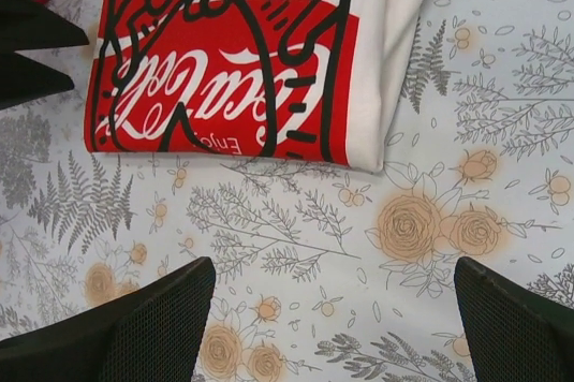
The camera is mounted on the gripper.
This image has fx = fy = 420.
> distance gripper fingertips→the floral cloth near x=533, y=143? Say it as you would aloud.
One hundred fifty-five millimetres.
